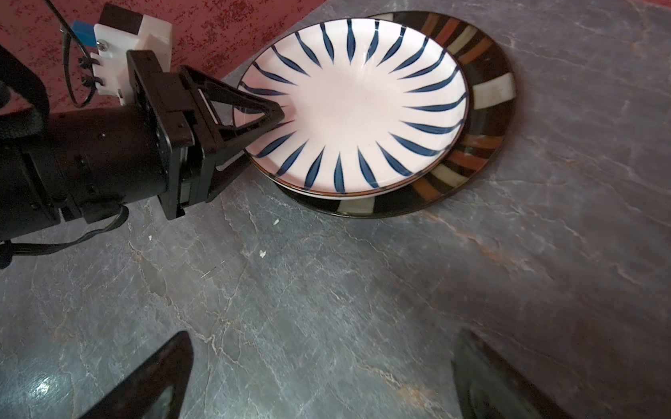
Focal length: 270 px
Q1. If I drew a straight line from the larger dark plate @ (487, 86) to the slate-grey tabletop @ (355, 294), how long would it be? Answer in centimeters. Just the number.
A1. 19.0

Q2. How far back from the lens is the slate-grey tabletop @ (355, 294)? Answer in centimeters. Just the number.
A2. 20.3

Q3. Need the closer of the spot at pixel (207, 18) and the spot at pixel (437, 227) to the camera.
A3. spot at pixel (437, 227)

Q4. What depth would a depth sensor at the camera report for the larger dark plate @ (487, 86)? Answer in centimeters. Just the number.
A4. 22.4

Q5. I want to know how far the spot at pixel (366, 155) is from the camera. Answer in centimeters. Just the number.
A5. 22.3

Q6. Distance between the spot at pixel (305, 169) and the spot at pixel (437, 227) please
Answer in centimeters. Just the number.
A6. 11.1

